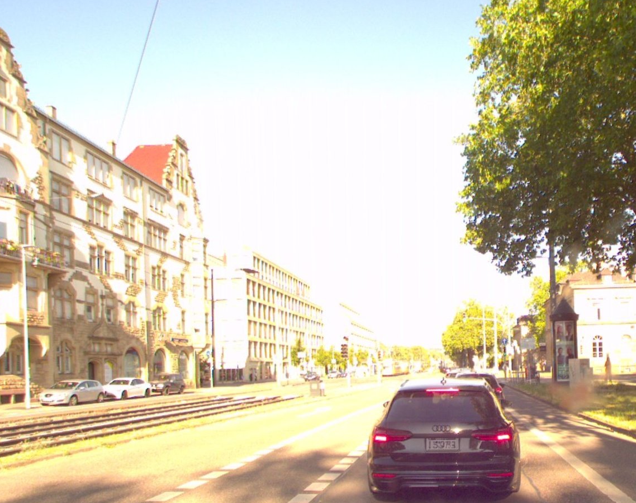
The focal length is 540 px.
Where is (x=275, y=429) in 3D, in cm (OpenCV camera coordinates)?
(-105, 451, 1397)

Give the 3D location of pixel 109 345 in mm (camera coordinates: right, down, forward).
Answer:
(-15424, 7505, 46046)

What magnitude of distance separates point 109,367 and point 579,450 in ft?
141

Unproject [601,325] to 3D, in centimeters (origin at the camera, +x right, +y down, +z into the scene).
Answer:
(3301, 795, 5789)

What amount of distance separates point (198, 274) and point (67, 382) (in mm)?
25412

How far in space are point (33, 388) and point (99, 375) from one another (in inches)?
274

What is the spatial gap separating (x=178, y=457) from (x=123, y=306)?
40.4 metres

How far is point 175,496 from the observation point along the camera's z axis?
6.74 meters

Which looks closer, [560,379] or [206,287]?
[560,379]

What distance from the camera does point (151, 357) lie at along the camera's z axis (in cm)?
5093

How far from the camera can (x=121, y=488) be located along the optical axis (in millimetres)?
7449

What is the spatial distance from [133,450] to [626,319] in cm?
6116

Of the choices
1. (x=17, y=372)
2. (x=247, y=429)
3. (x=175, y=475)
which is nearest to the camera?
(x=175, y=475)

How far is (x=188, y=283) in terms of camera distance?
58.9 metres

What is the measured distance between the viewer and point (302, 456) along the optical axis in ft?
31.0

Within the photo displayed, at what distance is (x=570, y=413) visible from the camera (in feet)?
52.5

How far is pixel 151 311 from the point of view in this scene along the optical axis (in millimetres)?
52152

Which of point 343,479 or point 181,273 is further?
point 181,273

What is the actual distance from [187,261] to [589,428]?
51.2 metres

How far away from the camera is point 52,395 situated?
33345 millimetres

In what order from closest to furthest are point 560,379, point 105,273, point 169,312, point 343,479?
1. point 343,479
2. point 560,379
3. point 105,273
4. point 169,312

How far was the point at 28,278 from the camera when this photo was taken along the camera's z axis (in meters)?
37.6
